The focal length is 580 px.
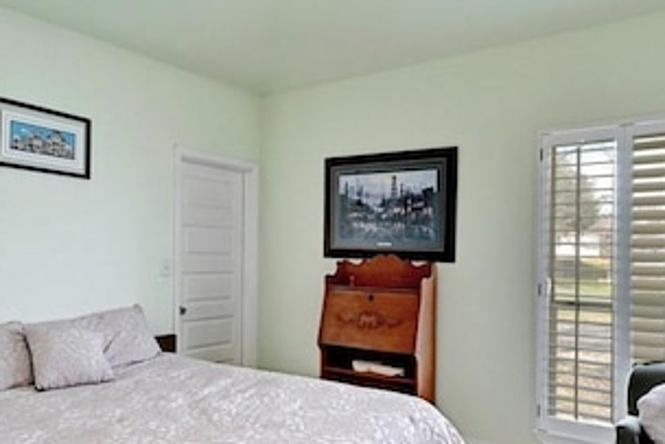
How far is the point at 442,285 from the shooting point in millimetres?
3998

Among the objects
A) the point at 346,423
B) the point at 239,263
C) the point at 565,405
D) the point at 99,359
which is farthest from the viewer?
the point at 239,263

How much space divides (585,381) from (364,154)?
213cm

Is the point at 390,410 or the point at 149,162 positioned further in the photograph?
the point at 149,162

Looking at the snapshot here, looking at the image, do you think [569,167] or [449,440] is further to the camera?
[569,167]

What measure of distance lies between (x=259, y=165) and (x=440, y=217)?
1.70m

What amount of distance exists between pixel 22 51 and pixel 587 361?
3709mm

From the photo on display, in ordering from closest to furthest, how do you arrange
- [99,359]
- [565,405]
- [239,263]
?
[99,359] → [565,405] → [239,263]

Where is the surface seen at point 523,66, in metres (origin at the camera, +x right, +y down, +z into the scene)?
(1.18, -0.95, 3.79)

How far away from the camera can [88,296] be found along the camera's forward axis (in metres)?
3.55

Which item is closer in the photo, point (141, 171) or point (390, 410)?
point (390, 410)

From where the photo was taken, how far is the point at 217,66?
4339 millimetres

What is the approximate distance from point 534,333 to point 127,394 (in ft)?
7.92

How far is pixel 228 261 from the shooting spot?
4.67m

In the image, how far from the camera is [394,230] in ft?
13.9

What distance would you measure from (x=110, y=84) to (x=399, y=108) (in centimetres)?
197

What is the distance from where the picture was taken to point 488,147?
3.88m

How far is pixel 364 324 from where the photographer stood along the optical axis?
156 inches

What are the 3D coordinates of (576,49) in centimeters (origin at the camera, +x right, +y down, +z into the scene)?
(143, -101, 362)

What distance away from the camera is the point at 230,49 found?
163 inches

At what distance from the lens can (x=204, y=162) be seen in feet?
14.7

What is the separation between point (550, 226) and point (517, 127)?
2.16 feet

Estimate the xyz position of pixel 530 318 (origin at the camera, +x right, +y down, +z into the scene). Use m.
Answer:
(1.22, 0.61, 3.64)
